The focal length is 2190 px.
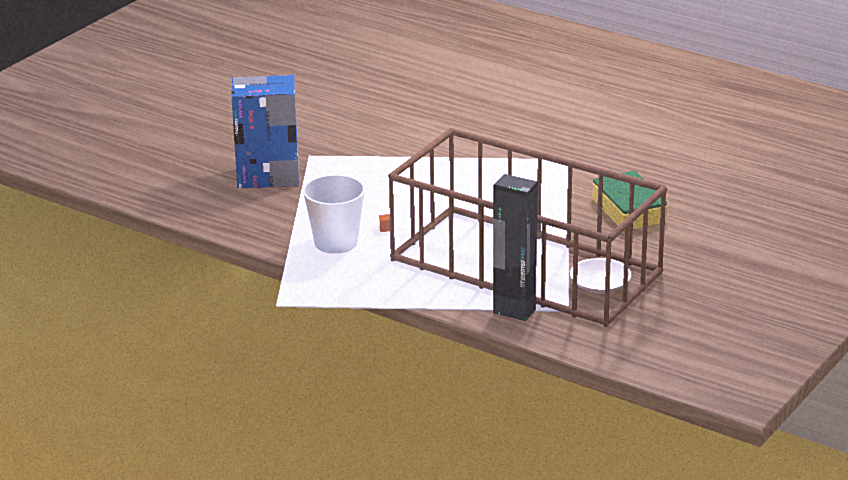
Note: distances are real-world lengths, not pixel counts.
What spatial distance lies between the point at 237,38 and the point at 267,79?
52.8cm

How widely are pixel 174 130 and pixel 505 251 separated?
30.85 inches

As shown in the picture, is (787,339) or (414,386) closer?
(787,339)

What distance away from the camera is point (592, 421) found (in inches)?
158.92

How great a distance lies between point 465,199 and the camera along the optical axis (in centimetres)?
302.3

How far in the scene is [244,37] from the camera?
3.83 m

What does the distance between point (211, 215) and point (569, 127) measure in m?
0.62

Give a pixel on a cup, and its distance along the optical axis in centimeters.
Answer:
[334,211], 312.4 centimeters

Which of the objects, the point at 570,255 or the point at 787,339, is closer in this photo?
the point at 787,339

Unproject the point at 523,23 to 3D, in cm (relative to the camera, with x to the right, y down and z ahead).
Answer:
(17.6, -38.2, 387.0)

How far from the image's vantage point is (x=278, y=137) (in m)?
3.31

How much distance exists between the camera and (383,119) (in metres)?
3.55

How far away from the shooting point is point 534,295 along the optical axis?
9.882ft

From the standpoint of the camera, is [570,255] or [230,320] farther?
[230,320]

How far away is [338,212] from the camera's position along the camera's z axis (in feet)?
10.26

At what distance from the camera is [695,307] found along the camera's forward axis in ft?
9.96

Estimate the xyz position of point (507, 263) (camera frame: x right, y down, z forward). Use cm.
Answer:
(11.3, 3.2, 297.3)

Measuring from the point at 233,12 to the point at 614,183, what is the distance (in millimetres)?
961
